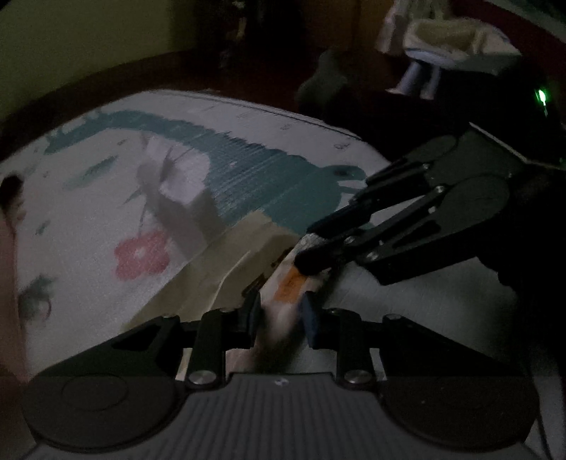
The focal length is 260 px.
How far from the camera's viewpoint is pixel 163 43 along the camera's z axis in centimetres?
118.4

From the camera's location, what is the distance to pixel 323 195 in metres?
0.275

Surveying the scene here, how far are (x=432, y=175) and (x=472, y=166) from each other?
30 mm

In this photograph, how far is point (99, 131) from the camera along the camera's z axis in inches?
17.47

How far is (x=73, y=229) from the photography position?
0.226 m

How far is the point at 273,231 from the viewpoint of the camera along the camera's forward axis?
0.671 ft

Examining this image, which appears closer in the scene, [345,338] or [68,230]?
[345,338]

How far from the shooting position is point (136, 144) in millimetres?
374

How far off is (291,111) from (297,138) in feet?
0.527

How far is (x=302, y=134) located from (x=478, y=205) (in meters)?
0.332

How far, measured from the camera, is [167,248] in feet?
0.702

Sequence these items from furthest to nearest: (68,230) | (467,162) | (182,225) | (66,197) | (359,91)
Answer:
(359,91)
(66,197)
(68,230)
(182,225)
(467,162)

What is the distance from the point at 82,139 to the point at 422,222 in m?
0.613

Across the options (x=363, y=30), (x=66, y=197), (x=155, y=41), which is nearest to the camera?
(x=66, y=197)

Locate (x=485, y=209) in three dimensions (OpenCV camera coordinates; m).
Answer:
(0.095, -0.012, 0.095)

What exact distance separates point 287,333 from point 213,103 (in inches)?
21.10

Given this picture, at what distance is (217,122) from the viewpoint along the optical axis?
1.428 feet

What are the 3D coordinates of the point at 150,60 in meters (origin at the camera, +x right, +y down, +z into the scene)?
(-0.769, -1.033, 1.162)

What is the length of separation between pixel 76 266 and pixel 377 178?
0.277 meters

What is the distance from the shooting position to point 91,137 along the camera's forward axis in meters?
0.424

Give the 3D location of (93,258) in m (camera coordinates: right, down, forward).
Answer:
(-0.173, 0.021, 0.200)

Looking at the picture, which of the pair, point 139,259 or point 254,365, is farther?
point 139,259
